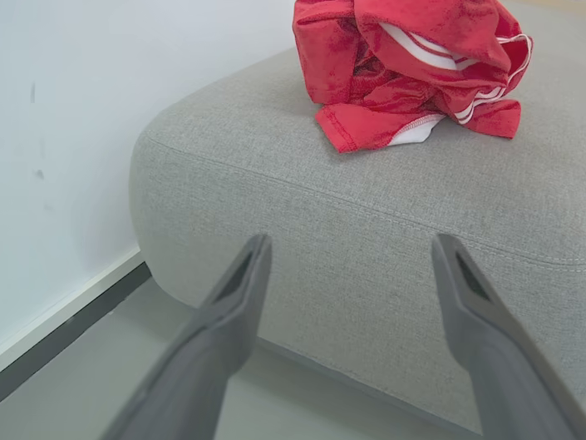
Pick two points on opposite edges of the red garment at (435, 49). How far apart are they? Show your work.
Actual size ≈ 19.8 cm
Opposite edges: (317, 118), (504, 9)
Size in the image = √((504 − 317)² + (118 − 9)²) = 216 px
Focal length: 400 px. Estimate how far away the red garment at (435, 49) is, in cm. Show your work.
Depth = focal length × actual size / size in the image = 400 × 19.8 / 216 = 36.7 cm
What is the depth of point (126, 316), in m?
0.624
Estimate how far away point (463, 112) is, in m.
0.387
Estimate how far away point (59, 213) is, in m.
0.518
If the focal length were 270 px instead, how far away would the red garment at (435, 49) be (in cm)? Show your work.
Depth = focal length × actual size / size in the image = 270 × 19.8 / 216 = 24.8 cm
